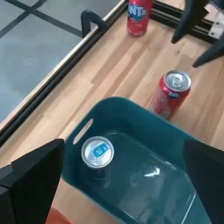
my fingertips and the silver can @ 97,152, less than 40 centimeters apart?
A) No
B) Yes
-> B
